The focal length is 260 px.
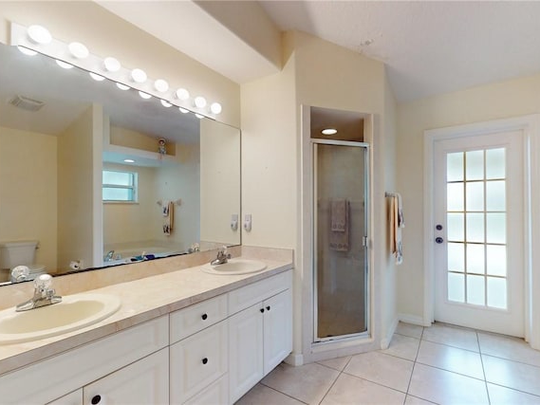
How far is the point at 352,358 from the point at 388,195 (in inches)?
57.0

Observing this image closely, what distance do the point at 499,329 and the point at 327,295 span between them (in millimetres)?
1769

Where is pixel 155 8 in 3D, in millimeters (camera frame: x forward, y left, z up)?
(1462, 639, 1086)

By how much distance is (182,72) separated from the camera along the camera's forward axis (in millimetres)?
1917

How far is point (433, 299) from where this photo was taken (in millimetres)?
2787

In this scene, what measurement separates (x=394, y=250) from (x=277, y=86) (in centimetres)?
179

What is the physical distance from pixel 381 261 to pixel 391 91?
1.73 m

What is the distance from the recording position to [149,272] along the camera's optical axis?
1678 mm

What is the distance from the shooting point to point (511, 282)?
2.44 metres

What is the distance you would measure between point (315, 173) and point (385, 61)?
1166 mm

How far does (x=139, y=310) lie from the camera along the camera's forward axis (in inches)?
43.7

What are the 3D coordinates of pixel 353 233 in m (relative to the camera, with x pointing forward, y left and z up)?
(2.40, -0.78, -0.29)

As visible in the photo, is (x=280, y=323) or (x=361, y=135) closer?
(x=280, y=323)

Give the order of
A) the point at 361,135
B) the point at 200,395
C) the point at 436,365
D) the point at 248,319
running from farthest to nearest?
the point at 361,135 → the point at 436,365 → the point at 248,319 → the point at 200,395

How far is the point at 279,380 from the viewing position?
1.87 metres

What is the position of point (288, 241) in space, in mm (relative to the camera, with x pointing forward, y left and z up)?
(2102, -156, -316)

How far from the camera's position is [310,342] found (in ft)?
6.87

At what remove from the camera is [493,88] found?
8.01ft

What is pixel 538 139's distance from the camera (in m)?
2.22

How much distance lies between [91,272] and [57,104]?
0.90m

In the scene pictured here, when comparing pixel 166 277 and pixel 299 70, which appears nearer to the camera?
pixel 166 277

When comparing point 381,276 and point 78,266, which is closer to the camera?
point 78,266

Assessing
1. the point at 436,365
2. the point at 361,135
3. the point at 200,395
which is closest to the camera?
the point at 200,395
